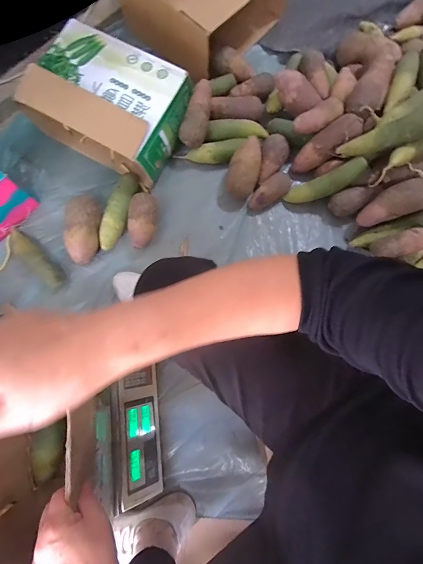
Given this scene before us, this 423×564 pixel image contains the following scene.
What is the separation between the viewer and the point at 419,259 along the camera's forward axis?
0.757 m

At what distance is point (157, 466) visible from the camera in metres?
0.658

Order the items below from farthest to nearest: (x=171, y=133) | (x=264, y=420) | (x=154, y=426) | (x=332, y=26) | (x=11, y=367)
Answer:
(x=332, y=26), (x=171, y=133), (x=154, y=426), (x=264, y=420), (x=11, y=367)

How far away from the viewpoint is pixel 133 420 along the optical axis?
2.119 ft

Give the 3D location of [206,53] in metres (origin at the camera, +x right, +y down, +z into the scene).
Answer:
(-0.014, -0.616, 0.787)

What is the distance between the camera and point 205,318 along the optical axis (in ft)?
0.713

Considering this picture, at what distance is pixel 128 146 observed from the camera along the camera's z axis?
2.267 feet

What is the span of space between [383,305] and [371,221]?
25.76 inches

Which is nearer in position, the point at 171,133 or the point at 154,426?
the point at 154,426

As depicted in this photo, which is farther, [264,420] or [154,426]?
[154,426]

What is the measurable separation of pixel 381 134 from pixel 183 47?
0.585 metres

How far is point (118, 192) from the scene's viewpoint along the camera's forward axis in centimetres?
76.5

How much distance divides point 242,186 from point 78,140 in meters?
0.502

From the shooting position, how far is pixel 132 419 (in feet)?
2.112

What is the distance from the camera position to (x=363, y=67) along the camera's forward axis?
81.2 cm

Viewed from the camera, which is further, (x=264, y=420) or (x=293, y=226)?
(x=293, y=226)

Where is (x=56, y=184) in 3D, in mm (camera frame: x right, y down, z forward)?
(-441, -276, 830)

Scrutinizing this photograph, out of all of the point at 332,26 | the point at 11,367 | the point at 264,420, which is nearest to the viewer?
the point at 11,367

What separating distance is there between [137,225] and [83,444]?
491 millimetres

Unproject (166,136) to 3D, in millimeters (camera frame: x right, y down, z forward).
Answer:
(-114, -367, 737)

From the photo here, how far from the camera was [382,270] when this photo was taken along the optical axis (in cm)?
21.7

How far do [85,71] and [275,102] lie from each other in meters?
0.513

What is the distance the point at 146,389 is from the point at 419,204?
30.70 inches
